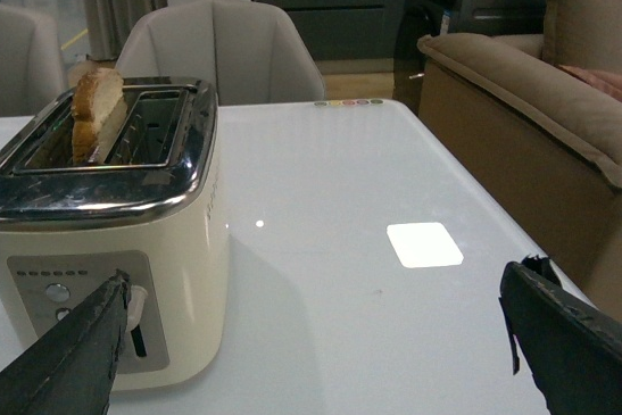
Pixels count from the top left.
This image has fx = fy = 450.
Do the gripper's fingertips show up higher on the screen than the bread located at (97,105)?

no

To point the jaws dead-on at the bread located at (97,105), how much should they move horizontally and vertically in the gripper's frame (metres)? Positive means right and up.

[-0.134, -0.057]

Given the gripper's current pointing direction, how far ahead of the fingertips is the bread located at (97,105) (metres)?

0.252

